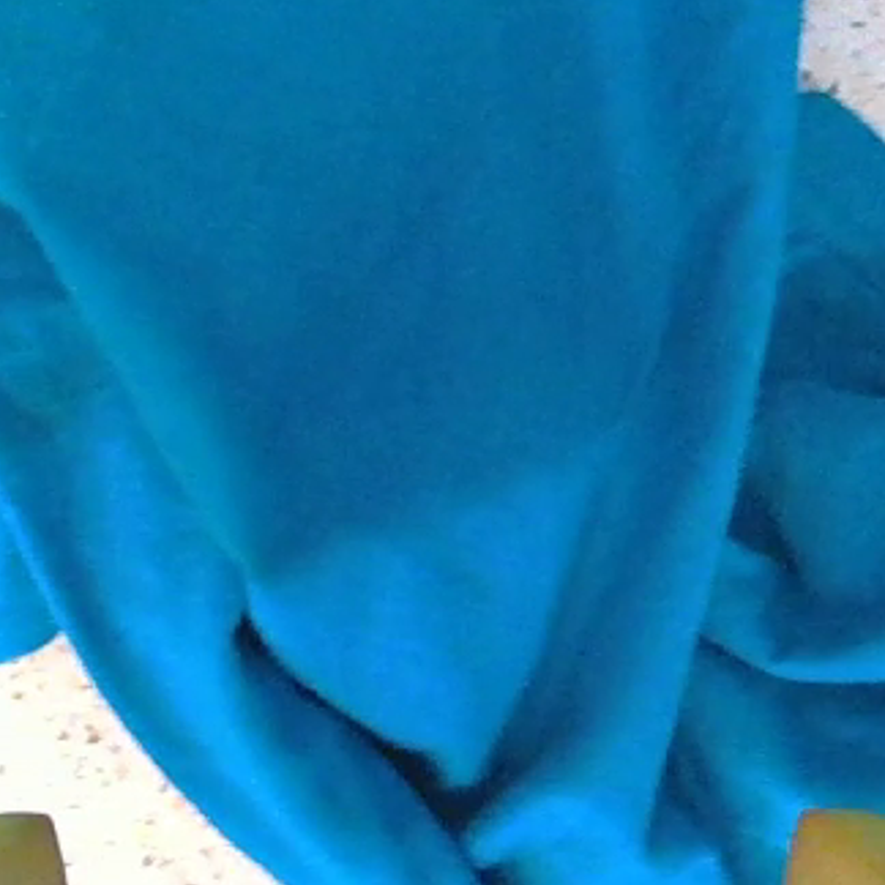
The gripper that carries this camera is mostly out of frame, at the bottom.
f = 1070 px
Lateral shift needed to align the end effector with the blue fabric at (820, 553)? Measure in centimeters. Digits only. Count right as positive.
6.4
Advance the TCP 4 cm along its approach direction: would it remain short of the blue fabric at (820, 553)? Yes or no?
Yes.
